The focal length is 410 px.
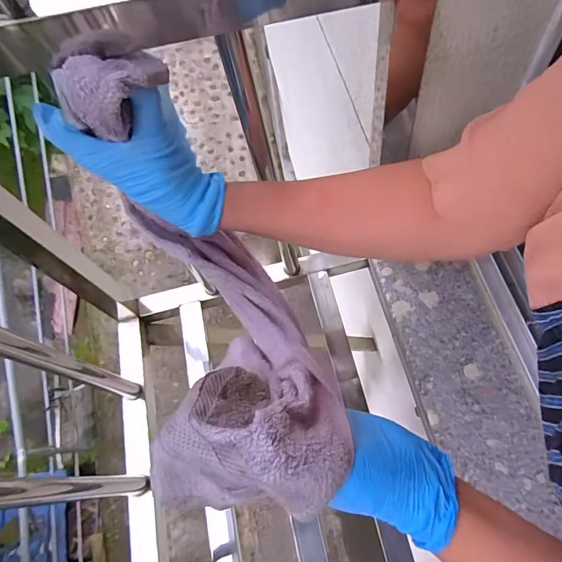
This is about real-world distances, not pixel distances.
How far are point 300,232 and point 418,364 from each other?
0.24m

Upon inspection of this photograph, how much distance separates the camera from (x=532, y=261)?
0.26 metres

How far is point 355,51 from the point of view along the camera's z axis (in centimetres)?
49.5

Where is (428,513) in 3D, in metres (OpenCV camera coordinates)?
(0.092, 0.145, 0.241)

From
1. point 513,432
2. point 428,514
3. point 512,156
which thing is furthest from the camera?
point 513,432

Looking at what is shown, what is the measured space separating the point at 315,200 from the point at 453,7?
0.573 feet

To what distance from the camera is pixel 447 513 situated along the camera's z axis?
24.0 cm

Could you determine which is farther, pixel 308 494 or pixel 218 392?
pixel 218 392

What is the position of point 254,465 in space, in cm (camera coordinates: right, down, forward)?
(-1.3, 9.8, 21.5)

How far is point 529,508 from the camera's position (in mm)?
408

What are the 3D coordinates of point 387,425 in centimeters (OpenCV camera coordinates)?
(7.7, 10.4, 28.3)

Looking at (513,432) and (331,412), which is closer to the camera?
(331,412)

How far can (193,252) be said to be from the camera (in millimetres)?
380

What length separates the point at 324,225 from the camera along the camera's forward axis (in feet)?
1.21

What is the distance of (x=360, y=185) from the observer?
1.166 ft

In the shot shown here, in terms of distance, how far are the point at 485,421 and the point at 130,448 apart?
0.45 metres

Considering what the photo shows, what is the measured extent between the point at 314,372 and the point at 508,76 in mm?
294

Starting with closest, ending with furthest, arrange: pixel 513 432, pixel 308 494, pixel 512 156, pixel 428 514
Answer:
pixel 308 494
pixel 428 514
pixel 512 156
pixel 513 432

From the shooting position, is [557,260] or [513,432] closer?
[557,260]

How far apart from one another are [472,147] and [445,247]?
8.0 centimetres

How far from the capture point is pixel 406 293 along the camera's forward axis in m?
0.53

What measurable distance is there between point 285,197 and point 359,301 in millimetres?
702

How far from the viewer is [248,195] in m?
0.37
